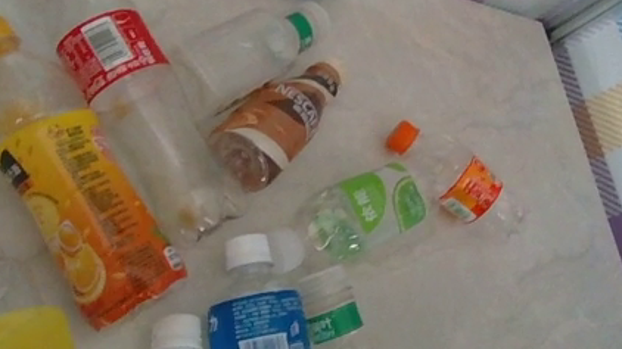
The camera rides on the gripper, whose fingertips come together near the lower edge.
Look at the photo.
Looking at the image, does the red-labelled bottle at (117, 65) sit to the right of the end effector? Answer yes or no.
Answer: no
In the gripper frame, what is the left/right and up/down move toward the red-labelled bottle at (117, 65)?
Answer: left: 157 millimetres, down: 62 millimetres
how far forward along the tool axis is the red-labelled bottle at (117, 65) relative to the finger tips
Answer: approx. 286 millimetres
